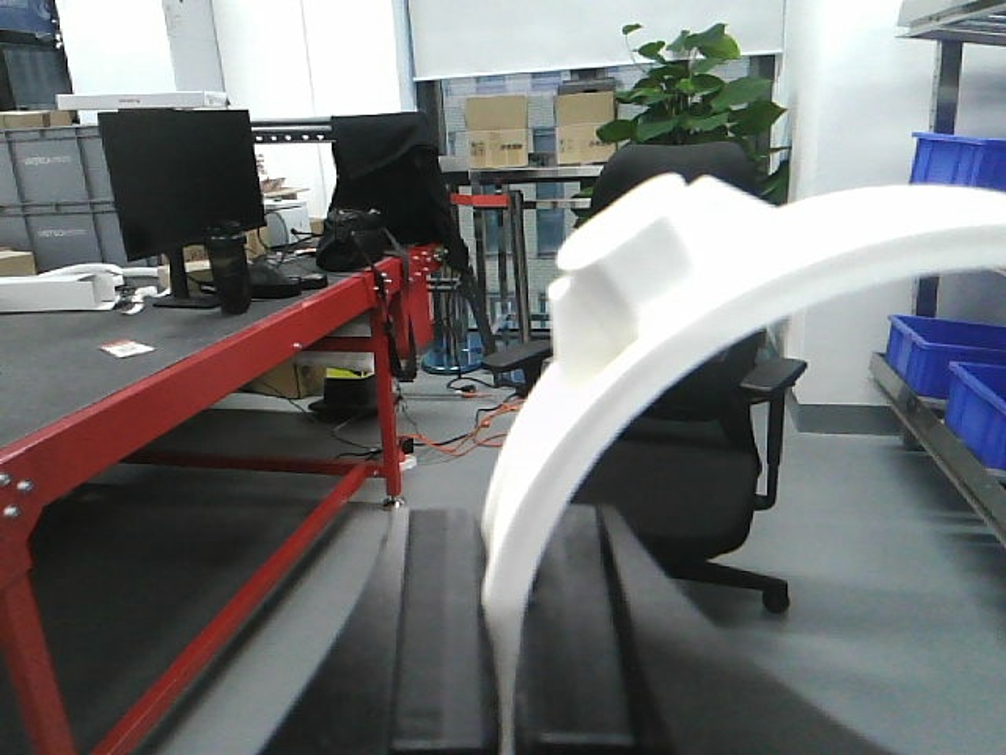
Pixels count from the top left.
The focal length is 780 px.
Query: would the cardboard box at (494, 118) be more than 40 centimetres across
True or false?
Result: false
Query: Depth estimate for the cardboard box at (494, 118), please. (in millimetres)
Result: approximately 3254 millimetres
